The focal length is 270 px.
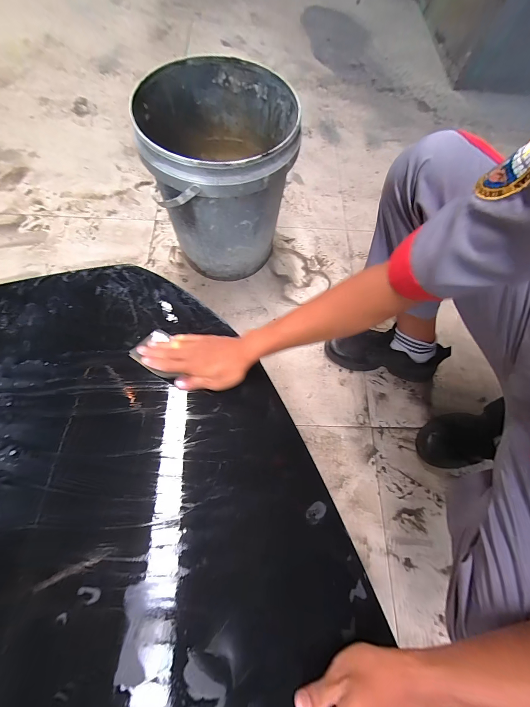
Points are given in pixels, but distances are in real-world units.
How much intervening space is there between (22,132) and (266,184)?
41.48 inches

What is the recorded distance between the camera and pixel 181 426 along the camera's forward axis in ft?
1.319

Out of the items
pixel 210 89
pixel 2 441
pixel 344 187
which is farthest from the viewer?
pixel 344 187

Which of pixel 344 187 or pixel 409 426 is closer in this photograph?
pixel 409 426

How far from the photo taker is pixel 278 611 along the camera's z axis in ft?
1.113

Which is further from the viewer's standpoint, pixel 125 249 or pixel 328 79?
pixel 328 79

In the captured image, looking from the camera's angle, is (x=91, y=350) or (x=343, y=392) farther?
(x=343, y=392)

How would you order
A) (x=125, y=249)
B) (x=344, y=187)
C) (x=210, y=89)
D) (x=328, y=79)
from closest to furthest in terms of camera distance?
(x=210, y=89) < (x=125, y=249) < (x=344, y=187) < (x=328, y=79)

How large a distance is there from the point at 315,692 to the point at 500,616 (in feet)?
0.743

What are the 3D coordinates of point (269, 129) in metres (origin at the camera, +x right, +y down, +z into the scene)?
(0.010, -0.528, 0.618)

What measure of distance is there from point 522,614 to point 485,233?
0.414 m

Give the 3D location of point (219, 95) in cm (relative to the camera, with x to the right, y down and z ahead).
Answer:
(-10.1, -56.9, 57.4)

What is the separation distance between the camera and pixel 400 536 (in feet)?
2.015

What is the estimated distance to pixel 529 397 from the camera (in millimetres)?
409

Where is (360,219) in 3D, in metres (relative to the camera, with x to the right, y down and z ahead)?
(0.316, -0.445, 0.892)

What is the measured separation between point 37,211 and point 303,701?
1.192 metres

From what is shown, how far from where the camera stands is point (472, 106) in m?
1.126

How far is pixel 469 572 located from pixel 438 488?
30.5 cm

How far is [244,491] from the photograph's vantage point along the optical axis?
38.3 cm

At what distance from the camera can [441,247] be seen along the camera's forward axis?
0.267m

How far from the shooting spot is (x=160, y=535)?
1.143ft

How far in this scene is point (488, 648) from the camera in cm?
29.4

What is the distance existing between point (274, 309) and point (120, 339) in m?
0.424
